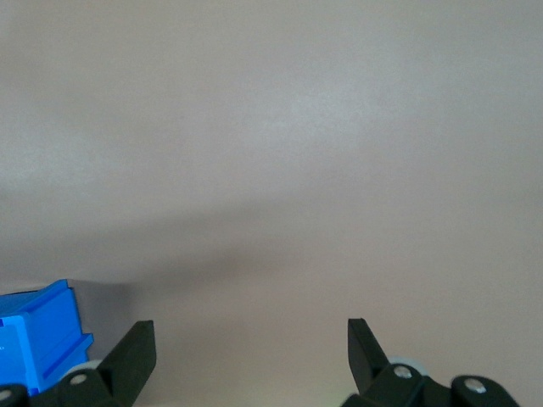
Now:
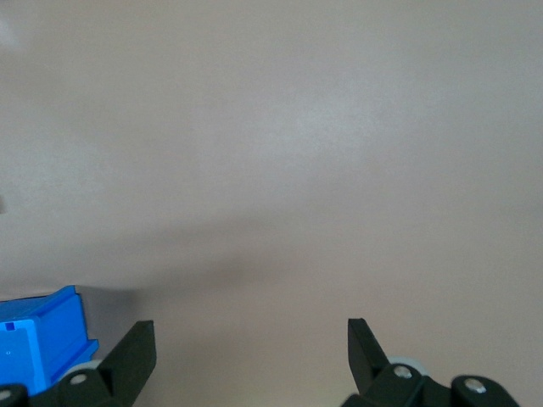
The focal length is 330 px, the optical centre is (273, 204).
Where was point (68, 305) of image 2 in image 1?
[60, 300]
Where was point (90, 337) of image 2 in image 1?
[84, 331]
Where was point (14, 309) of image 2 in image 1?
[4, 304]
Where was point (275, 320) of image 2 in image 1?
[272, 312]
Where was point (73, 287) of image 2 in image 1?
[65, 281]
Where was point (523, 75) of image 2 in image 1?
[527, 55]
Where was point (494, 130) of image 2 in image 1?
[496, 113]
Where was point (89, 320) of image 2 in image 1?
[83, 314]
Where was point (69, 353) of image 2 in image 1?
[63, 348]
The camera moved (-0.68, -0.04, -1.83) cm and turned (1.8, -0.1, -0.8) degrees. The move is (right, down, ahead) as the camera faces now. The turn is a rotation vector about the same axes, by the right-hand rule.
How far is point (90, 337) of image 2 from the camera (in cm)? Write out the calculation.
Same point in image 1: (84, 331)
Lens distortion: small
With the camera's turn undone = (84, 331) rotated by (-1.8, 0.1, 0.8) degrees = (81, 340)
Parallax in x = 81 - 90 = -9 px, too small to triangulate
Estimated depth ≈ 65.4 cm
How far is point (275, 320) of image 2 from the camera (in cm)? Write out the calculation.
Same point in image 1: (272, 312)
Lens distortion: small
With the camera's turn undone = (272, 312) rotated by (-1.8, 0.1, 0.8) degrees = (271, 324)
Parallax in x = 271 - 275 = -4 px, too small to triangulate
Estimated depth ≈ 64.9 cm
